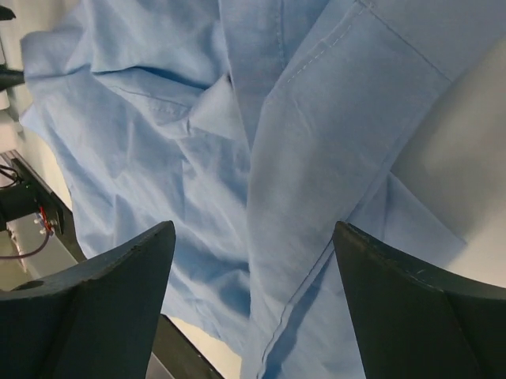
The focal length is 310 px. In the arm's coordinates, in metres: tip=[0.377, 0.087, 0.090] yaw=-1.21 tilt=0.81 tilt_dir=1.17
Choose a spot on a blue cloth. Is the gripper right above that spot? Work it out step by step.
Blue cloth: pixel (158, 142)
Going straight down, the gripper lands at: (277, 210)
Error right in the picture ≈ -0.149 m
Error up in the picture ≈ 0.012 m
Picture right, in the arm's axes = (cos(yaw), sin(yaw)) = (cos(-1.21), sin(-1.21)) = (0.353, -0.936)
Picture up, in the arm's axes = (-sin(yaw), cos(yaw)) = (0.936, 0.353)
Move = error right × picture right + error up × picture up = -0.149 × (0.353, -0.936) + 0.012 × (0.936, 0.353) = (-0.041, 0.144) m
New position = tip + move = (0.377, 0.087) + (-0.041, 0.144) = (0.336, 0.231) m
Distance to move = √((-0.041)² + 0.144²) = 0.150 m
Lined up (within 0.02 m)? 0.150 ≥ 0.02, so no
